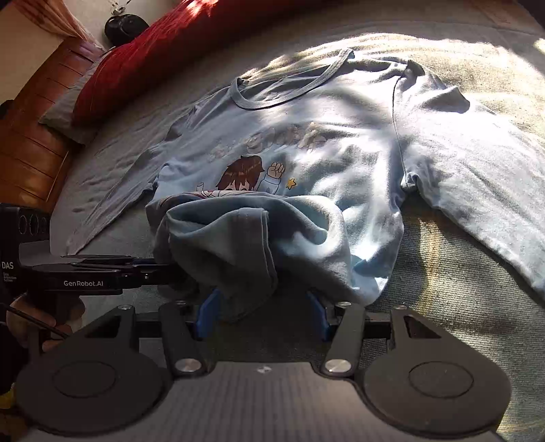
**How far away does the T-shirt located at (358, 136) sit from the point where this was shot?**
207 millimetres

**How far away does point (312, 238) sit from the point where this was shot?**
144 millimetres

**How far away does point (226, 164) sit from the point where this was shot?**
287 millimetres

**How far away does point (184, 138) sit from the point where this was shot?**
377 millimetres

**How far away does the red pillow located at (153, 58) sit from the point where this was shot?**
547 millimetres

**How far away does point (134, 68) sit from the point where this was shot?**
594 millimetres

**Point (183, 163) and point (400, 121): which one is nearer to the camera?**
point (400, 121)

